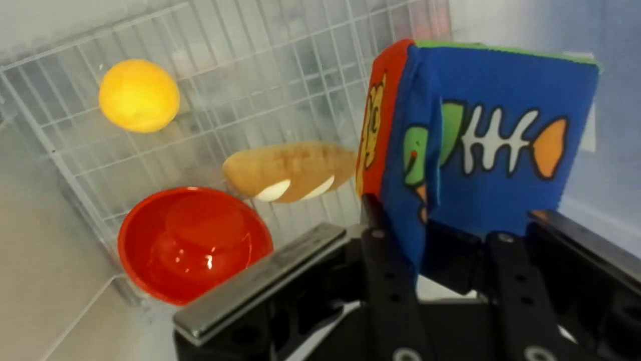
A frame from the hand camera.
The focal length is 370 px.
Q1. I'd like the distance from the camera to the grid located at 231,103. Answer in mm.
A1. 381 mm or so.

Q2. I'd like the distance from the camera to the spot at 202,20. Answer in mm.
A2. 346 mm or so.

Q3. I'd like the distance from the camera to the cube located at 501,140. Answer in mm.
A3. 135 mm or so.

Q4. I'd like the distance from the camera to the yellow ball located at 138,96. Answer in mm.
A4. 310 mm or so.

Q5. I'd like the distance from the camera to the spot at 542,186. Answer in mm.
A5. 138 mm or so.

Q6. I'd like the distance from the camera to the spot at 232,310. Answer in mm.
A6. 88 mm or so.

